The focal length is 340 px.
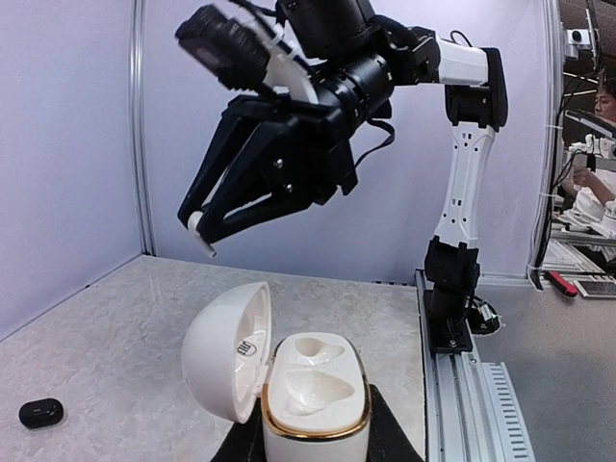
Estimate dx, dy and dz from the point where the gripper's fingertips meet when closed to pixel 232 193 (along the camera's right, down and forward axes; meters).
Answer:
(-0.045, -0.072, 0.098)

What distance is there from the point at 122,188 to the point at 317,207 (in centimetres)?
51.7

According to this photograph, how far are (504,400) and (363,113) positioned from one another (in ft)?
1.291

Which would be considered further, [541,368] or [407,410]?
[541,368]

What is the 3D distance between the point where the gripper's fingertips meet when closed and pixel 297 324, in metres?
0.484

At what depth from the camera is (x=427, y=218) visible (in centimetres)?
72.6

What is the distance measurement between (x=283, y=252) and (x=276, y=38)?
68.1 cm

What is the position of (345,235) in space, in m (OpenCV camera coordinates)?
(0.083, 0.009, 0.783)

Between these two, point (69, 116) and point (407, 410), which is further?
point (69, 116)

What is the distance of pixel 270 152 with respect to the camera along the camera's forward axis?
19.4cm

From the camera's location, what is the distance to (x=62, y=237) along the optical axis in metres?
0.616

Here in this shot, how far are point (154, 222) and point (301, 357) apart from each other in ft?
3.060

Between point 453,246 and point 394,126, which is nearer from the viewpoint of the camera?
point 453,246

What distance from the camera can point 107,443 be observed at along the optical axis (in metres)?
0.292

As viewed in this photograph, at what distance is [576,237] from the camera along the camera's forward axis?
3.106 ft

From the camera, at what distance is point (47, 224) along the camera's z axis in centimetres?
57.3

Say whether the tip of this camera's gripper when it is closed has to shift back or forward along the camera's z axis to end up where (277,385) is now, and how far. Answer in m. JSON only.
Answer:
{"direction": "back", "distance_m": 0.020}

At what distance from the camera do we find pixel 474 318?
55.4 cm

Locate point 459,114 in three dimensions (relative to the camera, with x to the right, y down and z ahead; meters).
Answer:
(0.228, -0.178, 0.461)

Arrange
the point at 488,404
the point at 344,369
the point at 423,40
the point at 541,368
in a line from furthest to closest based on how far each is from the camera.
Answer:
the point at 541,368
the point at 488,404
the point at 423,40
the point at 344,369

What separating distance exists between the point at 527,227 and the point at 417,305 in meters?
0.337

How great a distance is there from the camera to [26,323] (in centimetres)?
50.4

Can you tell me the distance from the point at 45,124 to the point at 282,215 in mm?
654

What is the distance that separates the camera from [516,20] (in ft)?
1.791

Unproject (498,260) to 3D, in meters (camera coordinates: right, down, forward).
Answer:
(0.443, 0.067, 0.712)

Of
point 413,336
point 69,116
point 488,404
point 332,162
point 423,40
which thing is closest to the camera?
point 332,162

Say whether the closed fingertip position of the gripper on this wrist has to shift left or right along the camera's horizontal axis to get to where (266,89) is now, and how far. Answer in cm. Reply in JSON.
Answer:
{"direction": "left", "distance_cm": 2.8}
